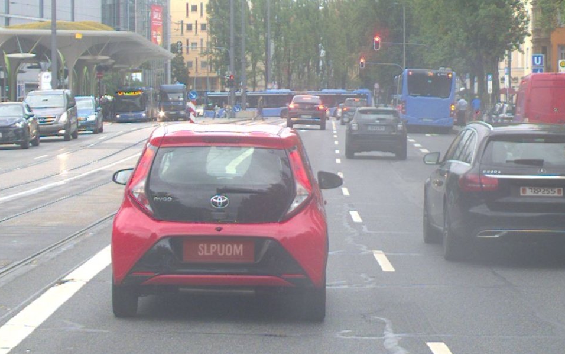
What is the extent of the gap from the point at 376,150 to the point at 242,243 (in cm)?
4466

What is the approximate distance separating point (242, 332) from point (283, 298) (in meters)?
0.38

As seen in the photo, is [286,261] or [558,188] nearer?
[286,261]

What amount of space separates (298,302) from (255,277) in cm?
57

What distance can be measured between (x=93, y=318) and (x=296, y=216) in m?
1.78

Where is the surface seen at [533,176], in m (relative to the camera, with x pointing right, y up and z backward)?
(2.51, 0.01, -20.27)

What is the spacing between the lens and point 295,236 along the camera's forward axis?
47.2ft

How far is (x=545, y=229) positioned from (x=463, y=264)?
57.5 inches

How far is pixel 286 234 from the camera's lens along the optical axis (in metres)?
14.4

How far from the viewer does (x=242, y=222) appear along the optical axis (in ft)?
47.2

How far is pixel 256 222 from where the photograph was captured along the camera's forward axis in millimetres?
14388

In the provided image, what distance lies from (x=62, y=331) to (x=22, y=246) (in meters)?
8.65

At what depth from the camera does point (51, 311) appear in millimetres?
15474

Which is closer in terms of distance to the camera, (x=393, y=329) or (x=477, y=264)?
(x=393, y=329)

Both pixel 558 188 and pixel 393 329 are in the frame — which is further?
pixel 558 188

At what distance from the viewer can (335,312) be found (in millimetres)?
14522

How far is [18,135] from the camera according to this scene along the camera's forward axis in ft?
221

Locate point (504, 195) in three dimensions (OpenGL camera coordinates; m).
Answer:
(2.18, -0.18, -19.88)

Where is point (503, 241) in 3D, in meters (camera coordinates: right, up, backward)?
(2.17, -0.63, -19.85)

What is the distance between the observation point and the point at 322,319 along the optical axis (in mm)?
14619

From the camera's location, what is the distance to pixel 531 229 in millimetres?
19841
